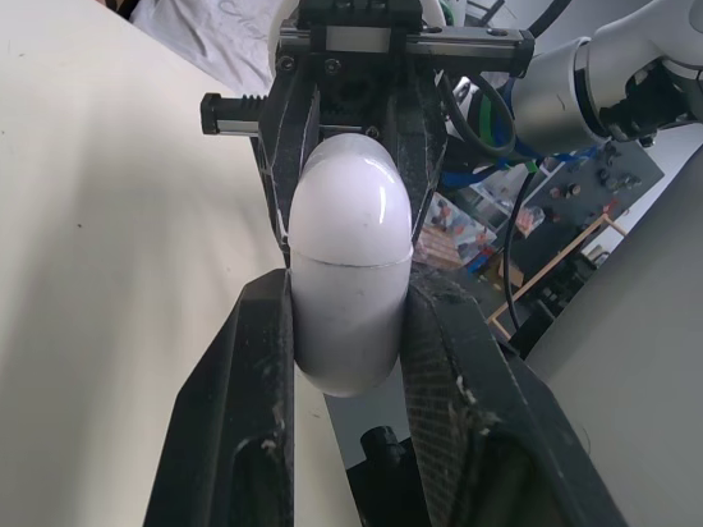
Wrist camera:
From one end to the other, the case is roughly 46 mm.
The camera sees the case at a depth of 81 mm.
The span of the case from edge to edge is 20 mm.
